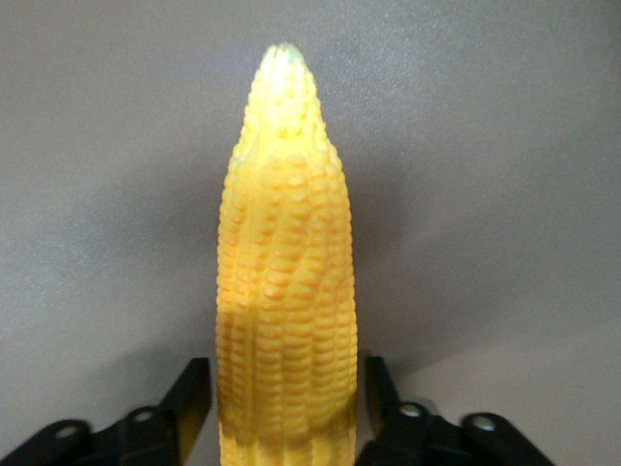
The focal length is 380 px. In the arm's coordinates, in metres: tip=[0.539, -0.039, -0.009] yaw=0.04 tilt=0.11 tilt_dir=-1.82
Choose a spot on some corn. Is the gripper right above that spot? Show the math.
Corn: at (285, 324)
Going straight down, the gripper lands at: (288, 371)
Gap right in the picture ≈ 0.005 m
Gap up in the picture ≈ 0.046 m
Picture right, in the arm's axes = (cos(yaw), sin(yaw)) = (cos(0.04), sin(0.04)) = (0.999, 0.040)
Picture up, in the arm's axes = (-sin(yaw), cos(yaw)) = (-0.040, 0.999)
Move = gap right × picture right + gap up × picture up = 0.005 × (0.999, 0.040) + 0.046 × (-0.040, 0.999) = (0.003, 0.046) m
Goal = tip + move = (0.539, -0.039) + (0.003, 0.046) = (0.542, 0.007) m
Distance to move = √(0.003² + 0.046²) = 0.046 m
Lined up (within 0.02 m)? 0.046 ≥ 0.02, so no
